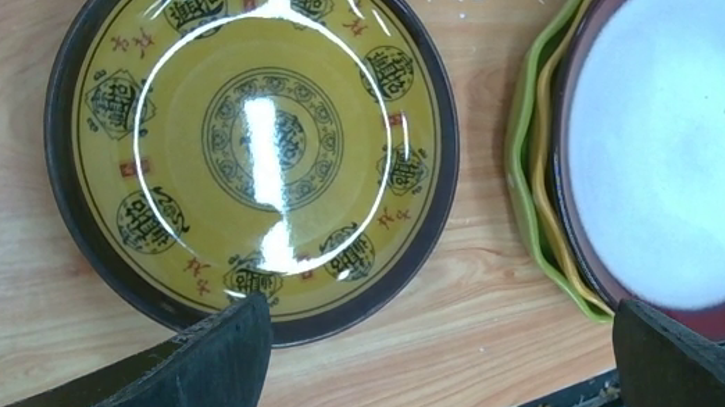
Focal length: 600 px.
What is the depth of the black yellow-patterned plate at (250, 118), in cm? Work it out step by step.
Physical size: about 15.0 cm
Opposite edges: (48, 100), (455, 165)
Size in the image = sqrt((455 - 48)^2 + (165 - 100)^2) = 412 px
Depth = focal length * physical size / size in the image = 600 * 15.0 / 412 = 21.8 cm
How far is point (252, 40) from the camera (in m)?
0.220
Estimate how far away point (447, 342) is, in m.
0.296
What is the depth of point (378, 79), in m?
0.249
